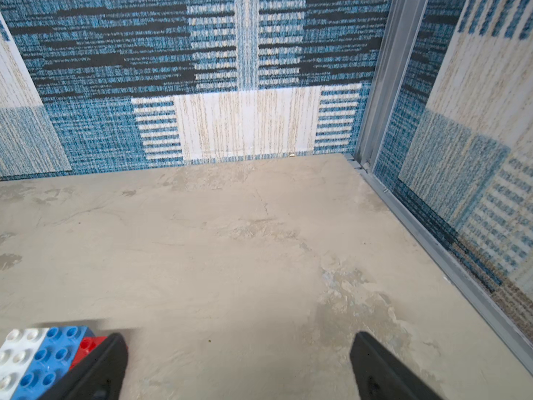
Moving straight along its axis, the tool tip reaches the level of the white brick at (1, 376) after 5.1 cm.
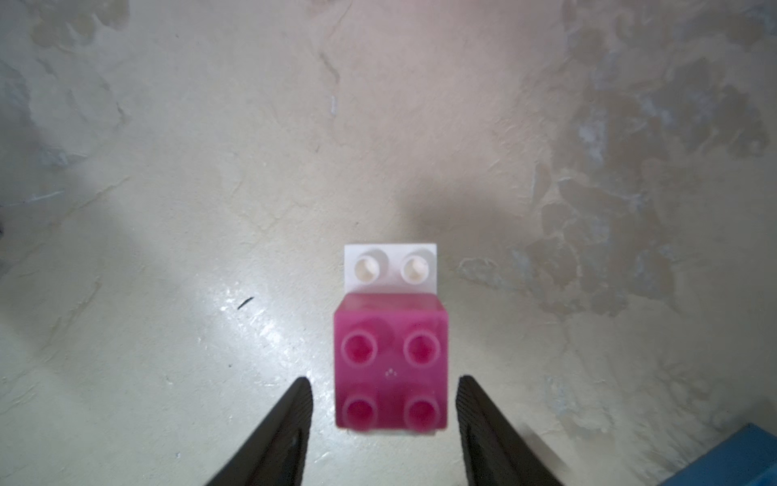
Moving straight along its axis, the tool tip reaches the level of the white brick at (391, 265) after 1.5 cm.
